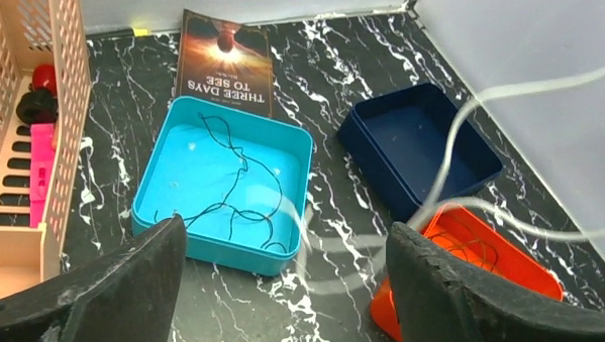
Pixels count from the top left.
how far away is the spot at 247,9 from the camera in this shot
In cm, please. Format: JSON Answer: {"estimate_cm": 74.6}
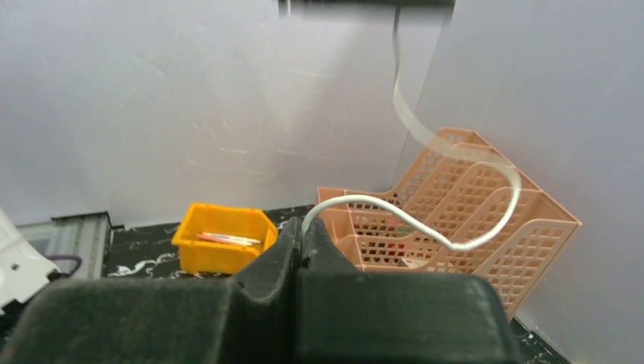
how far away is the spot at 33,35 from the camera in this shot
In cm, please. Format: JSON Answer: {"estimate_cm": 49.4}
